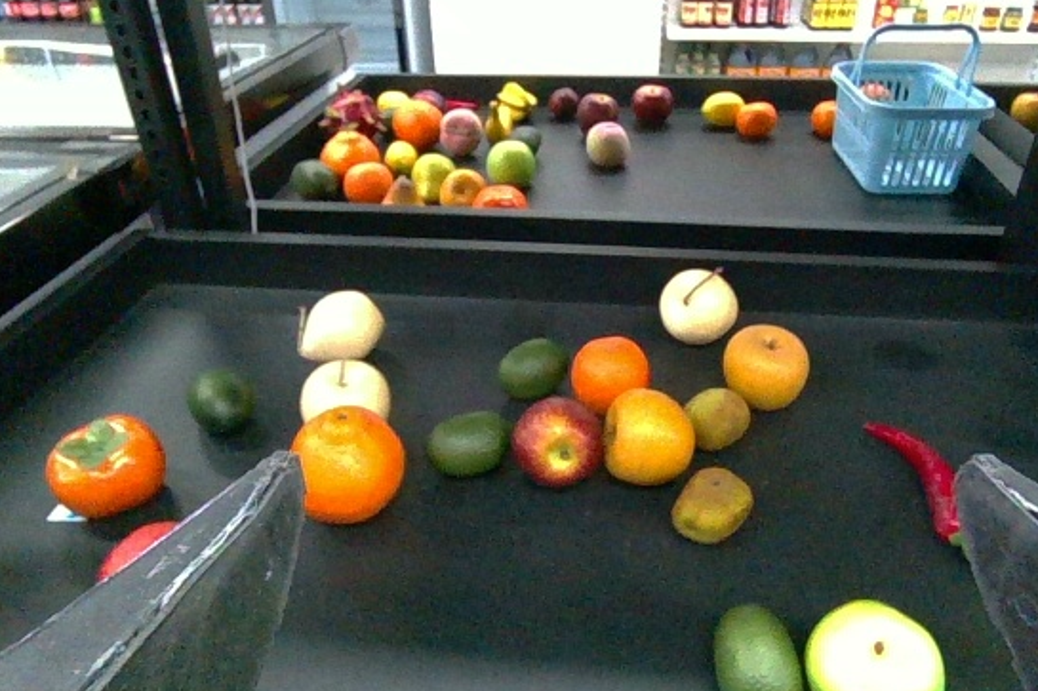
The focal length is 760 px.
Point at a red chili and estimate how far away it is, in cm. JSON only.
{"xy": [936, 474], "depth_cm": 66.8}
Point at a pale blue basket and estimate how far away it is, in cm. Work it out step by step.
Position in the image: (907, 145)
Endpoints: (837, 109), (993, 109)
Apparent span = 993 − 837 = 156 px
Real span ≈ 24.6 cm
Depth = focal length × real span / apparent span = 760 × 24.6 / 156 = 119.8 cm
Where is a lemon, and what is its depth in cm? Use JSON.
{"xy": [720, 107], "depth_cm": 152.1}
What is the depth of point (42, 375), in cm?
84.8
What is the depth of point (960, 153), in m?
1.20
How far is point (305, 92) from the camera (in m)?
1.57
